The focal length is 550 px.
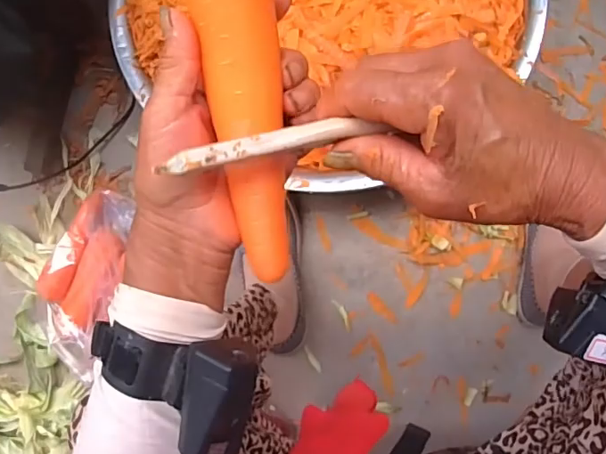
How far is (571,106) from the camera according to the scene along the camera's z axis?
0.69 metres

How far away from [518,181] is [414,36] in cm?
37.5

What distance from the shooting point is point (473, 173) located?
0.722ft

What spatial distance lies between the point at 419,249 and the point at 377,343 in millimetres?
139

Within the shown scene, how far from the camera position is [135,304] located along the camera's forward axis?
276mm

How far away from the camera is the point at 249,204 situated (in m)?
0.27

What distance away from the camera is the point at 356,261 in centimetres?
74.2

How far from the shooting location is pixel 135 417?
274 millimetres

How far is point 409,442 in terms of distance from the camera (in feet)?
1.98

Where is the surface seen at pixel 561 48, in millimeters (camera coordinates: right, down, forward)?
(374, -246, 687)

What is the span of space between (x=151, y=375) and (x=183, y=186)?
101mm

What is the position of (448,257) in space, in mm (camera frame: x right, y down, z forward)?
(195, 41, 716)

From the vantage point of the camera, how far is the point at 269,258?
27.7cm

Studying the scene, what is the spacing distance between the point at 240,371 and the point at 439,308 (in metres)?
0.52

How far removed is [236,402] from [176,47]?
0.17 meters

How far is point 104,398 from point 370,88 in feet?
0.70

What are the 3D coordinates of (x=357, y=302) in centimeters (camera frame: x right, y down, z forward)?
(7.5, 10.2, 73.8)

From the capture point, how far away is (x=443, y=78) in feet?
0.68
